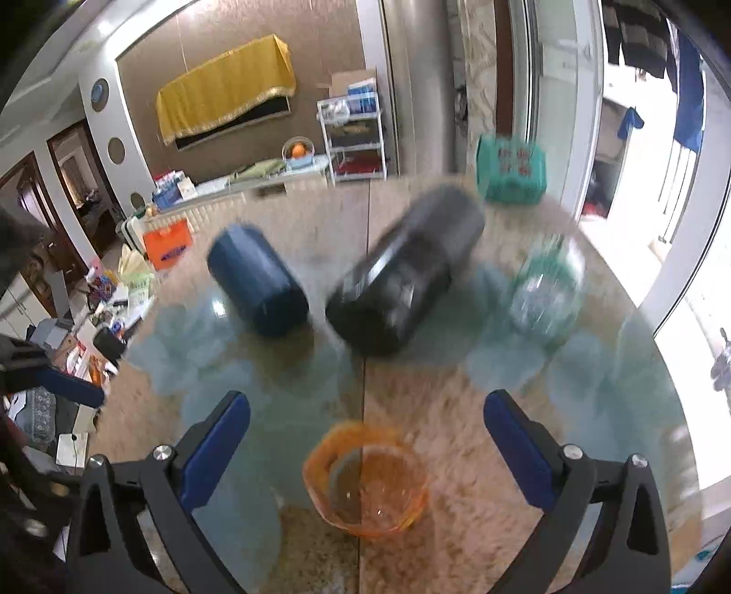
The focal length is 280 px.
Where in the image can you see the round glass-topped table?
[617, 411]

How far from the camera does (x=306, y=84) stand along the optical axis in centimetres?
137.7

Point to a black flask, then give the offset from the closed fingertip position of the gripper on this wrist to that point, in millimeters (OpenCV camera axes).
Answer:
(402, 288), offset (22, -52, 62)

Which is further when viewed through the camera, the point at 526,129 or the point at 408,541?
the point at 526,129

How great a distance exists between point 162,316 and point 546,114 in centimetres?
173.3

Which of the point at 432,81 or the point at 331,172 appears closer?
the point at 432,81

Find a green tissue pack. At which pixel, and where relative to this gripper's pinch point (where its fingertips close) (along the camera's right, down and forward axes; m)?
[512, 169], offset (0.198, -0.233, 0.188)

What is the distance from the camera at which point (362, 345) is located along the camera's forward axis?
20.6 centimetres

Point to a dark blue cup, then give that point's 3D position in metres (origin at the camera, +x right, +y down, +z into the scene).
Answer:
[258,288], at (-0.093, -0.019, 0.224)

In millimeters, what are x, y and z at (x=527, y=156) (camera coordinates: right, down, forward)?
(223, -217, 305)

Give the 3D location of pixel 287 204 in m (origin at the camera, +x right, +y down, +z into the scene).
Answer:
(-0.147, -0.192, 0.465)

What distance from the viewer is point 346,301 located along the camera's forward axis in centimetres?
19.3

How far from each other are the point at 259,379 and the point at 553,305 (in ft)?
0.834

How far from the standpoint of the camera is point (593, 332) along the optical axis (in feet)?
0.693

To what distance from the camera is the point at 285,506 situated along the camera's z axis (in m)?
0.155

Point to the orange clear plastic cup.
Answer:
[368,487]

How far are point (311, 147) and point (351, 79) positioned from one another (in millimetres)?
530

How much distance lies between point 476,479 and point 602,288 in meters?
0.263

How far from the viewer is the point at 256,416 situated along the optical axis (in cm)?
20.7

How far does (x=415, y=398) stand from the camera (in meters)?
0.203

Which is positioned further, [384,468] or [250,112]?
[250,112]

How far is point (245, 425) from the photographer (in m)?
0.102
